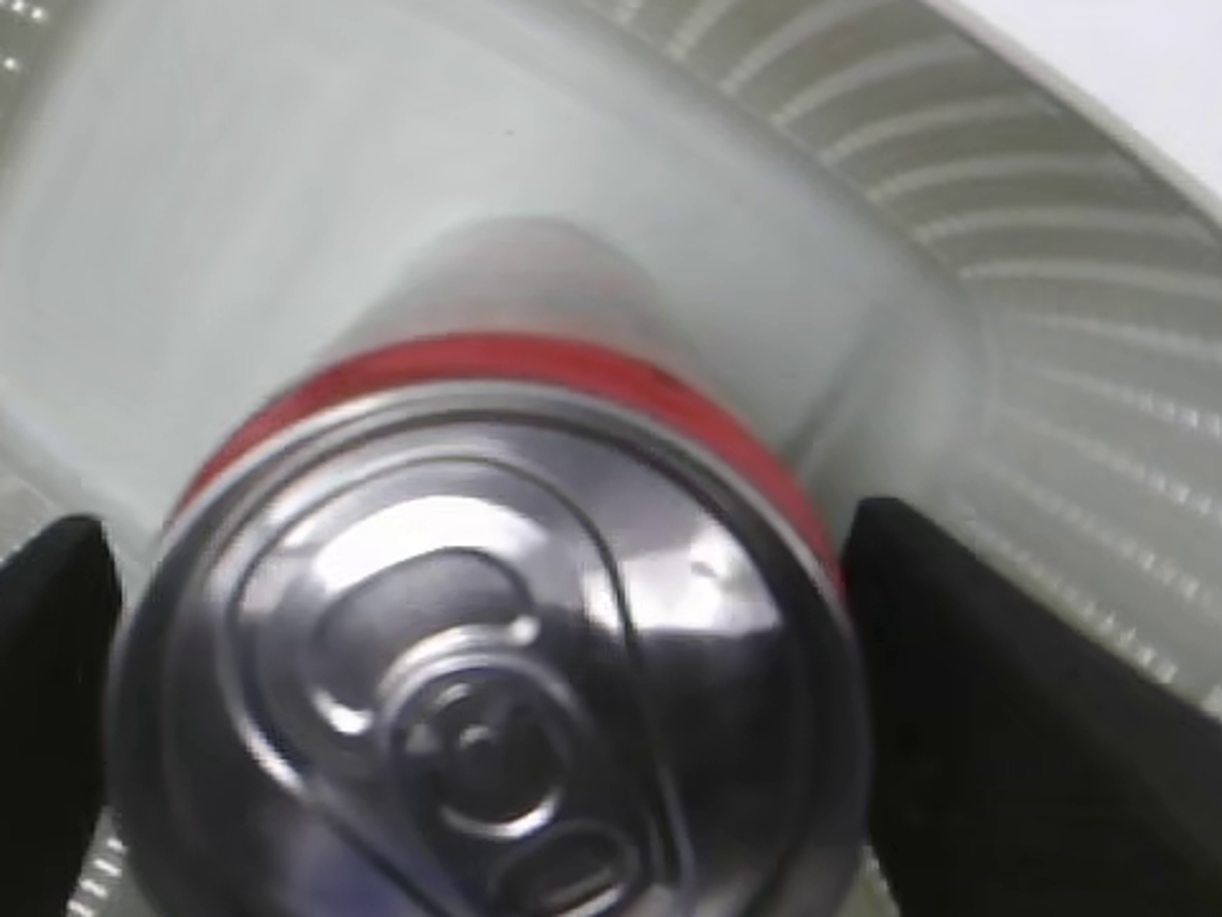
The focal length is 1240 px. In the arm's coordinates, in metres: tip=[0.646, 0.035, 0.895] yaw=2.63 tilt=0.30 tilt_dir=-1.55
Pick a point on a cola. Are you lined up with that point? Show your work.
Cola: pixel (489, 707)
Going straight down, the gripper lands at: (481, 614)
Gap right in the image ≈ 0.005 m
Gap up in the image ≈ 0.005 m, after correcting for the viewing angle (in raw pixels, the point is below the landing spot)
Image right, in the arm's axes = (cos(yaw), sin(yaw)) = (cos(2.63), sin(2.63)) = (-0.872, 0.490)
Image up, in the arm's axes = (-sin(yaw), cos(yaw)) = (-0.490, -0.872)
Move = gap right × image right + gap up × image up = 0.005 × (-0.872, 0.490) + 0.005 × (-0.490, -0.872) = (-0.007, -0.002) m
New position = tip + move = (0.646, 0.035) + (-0.007, -0.002) = (0.639, 0.033) m
Length of the move = √((-0.007)² + (-0.002)²) = 0.007 m
Lined up (within 0.02 m)? 0.007 < 0.02, so yes
